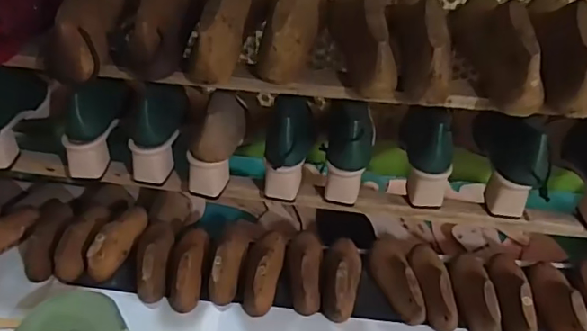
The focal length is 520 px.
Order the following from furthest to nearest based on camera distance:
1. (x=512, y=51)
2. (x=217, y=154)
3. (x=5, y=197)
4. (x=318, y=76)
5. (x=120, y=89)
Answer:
1. (x=5, y=197)
2. (x=120, y=89)
3. (x=217, y=154)
4. (x=318, y=76)
5. (x=512, y=51)

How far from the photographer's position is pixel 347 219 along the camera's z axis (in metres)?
1.00

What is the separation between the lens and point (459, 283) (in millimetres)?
717

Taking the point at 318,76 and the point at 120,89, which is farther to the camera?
the point at 120,89

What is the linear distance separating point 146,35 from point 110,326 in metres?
0.36

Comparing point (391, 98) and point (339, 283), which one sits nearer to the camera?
point (391, 98)

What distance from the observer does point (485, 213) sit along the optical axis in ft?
2.35

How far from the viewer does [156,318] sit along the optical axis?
0.70 meters

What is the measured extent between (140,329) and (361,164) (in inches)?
14.36

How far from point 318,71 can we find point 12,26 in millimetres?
359

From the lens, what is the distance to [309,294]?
696 millimetres

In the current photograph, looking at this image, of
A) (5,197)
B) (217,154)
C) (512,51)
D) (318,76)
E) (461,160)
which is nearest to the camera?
(512,51)

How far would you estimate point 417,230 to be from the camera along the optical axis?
3.329ft

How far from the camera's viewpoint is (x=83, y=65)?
57.4 cm

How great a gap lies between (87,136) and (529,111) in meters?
0.56

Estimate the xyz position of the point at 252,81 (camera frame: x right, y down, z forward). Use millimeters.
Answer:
(-49, -99, 604)

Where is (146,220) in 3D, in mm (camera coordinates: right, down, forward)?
(-232, 87, 813)

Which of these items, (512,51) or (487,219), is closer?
(512,51)

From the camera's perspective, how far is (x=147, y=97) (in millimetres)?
692

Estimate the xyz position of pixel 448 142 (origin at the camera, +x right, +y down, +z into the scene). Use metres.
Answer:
(0.206, -0.031, 0.688)

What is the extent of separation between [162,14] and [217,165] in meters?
0.21

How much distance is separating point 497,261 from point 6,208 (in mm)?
785

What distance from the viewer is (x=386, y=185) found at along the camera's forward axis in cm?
110.9
